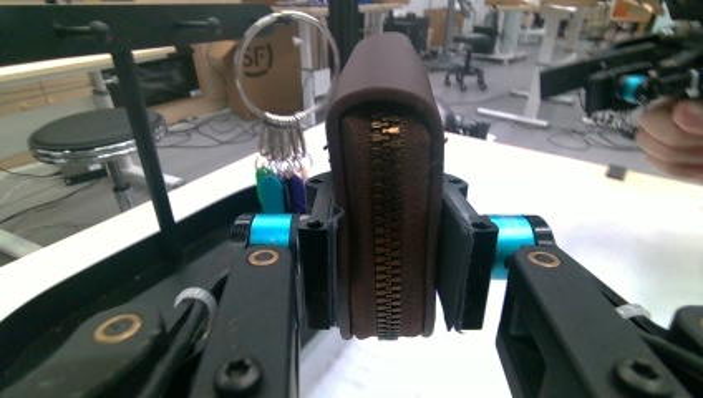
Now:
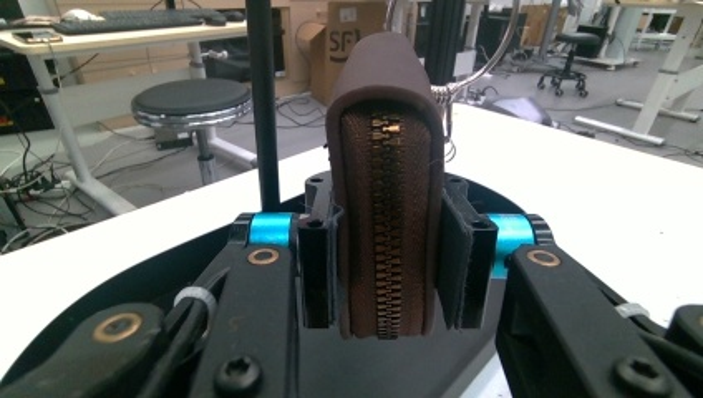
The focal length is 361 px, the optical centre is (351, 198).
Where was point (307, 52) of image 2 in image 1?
[221, 69]
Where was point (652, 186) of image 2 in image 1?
[485, 168]
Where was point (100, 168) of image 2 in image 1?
[1, 213]
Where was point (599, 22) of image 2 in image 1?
[490, 22]
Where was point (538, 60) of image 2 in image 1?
[442, 59]
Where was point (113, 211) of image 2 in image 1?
[21, 257]
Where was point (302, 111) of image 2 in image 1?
[223, 129]
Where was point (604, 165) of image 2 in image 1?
[455, 155]
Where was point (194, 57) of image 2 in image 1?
[97, 85]
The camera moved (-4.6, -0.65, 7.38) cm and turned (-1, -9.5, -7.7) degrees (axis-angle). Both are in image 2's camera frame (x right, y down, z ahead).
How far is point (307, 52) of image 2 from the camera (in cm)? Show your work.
In image 1: (221, 69)
Lens distortion: small
Without the rotation = (221, 69) rotated by (1, 9.5, 7.7) degrees = (302, 55)
Disparity in x = 302 - 307 = -5 px, too small to triangulate
Estimated depth ≈ 255.2 cm
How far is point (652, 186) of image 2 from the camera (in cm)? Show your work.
In image 1: (485, 168)
Lens distortion: small
Without the rotation = (485, 168) rotated by (1, 9.5, 7.7) degrees = (562, 183)
Disparity in x = 562 - 652 = -90 px
Pixels from centre = 562 - 351 = 211 px
Depth = (focal length · move right - pixels from centre · move ahead) / disparity = (361 · (-4.6) - 211 · 7.38) / (-90) = (-1660.6 - 1557.18) / (-90) = -3217.78 / (-90) = 35.8 cm
